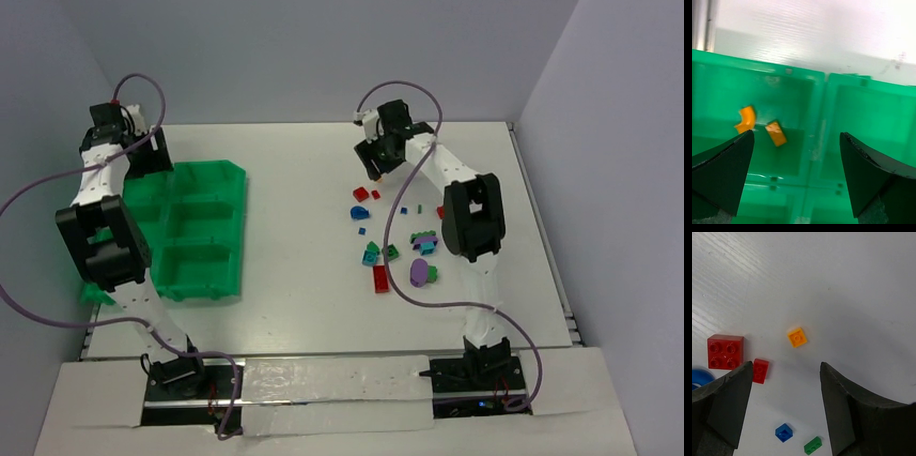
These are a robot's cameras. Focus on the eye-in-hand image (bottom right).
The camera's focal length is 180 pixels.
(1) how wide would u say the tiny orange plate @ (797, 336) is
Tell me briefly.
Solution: 0.017 m, roughly.
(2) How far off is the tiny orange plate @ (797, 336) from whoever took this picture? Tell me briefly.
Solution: Roughly 0.192 m from the viewpoint.
